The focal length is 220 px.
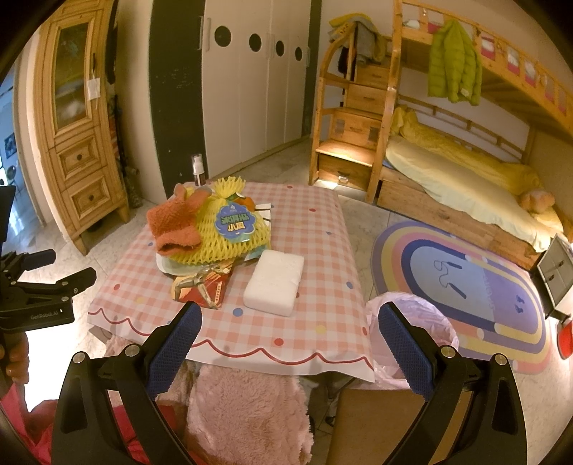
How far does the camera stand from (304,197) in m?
0.56

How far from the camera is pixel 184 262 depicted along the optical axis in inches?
12.14

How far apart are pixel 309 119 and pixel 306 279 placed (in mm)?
2743

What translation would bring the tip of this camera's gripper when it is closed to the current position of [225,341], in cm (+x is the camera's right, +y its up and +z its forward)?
(-8.5, -9.0, 12.9)

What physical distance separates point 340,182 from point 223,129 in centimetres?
95.7

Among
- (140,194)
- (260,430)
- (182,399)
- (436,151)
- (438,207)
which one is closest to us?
(260,430)

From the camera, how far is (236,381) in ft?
0.73

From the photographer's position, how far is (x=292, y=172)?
1.77m

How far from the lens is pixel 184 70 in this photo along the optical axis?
86.2cm

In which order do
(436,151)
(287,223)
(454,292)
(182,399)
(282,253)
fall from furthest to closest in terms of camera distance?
(436,151), (454,292), (287,223), (282,253), (182,399)

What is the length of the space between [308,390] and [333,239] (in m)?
0.47

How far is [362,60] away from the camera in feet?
4.97

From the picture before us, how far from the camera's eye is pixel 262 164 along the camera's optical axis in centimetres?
189.7

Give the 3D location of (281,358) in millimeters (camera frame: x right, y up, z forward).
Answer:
(-10, -141, 246)

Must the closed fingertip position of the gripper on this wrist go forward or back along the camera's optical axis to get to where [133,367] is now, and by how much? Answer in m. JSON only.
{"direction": "back", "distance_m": 0.076}

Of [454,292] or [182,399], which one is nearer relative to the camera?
[182,399]

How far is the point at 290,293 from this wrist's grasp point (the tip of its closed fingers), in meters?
0.17

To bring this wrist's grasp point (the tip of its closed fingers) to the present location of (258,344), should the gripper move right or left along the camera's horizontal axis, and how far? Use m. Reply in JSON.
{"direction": "left", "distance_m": 0.041}

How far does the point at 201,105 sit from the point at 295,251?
1275 mm

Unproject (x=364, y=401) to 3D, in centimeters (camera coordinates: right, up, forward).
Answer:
(13.0, -27.6, 29.8)

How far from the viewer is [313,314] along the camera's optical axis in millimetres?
300

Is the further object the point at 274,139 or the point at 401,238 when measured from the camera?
the point at 274,139

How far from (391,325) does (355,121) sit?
1746mm

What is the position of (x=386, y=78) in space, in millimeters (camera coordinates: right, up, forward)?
(967, 1648, 1585)

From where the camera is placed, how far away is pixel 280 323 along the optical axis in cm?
28.6

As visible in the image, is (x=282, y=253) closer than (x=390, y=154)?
Yes

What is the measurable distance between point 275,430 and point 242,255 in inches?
10.20
